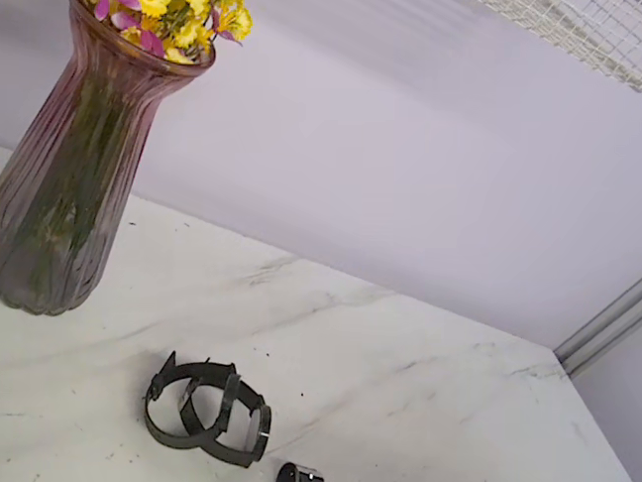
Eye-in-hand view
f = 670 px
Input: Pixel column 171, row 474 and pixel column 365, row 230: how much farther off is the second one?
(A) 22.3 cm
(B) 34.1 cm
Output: B
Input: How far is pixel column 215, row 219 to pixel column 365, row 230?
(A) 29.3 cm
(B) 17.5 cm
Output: B
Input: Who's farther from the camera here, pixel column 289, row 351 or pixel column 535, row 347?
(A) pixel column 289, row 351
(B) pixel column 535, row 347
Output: B
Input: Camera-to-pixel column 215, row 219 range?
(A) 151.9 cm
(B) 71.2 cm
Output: B
